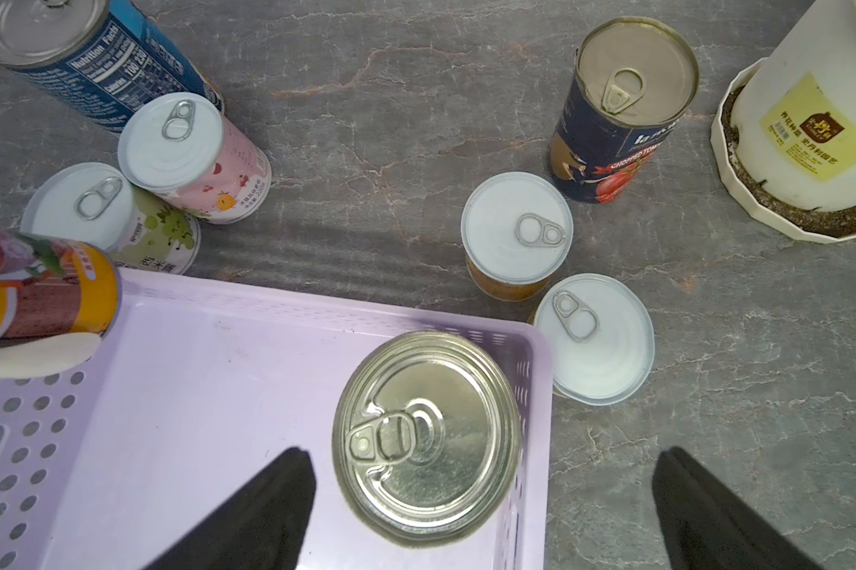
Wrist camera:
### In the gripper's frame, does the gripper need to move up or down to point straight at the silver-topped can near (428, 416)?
Down.

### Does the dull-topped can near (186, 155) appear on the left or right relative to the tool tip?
Left.

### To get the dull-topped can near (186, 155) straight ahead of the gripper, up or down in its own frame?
Up.

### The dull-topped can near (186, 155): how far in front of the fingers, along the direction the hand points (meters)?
Approximately 0.199m.

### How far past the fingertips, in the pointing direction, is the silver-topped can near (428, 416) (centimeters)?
Approximately 5.8cm.

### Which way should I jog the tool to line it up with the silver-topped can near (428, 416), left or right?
Left.

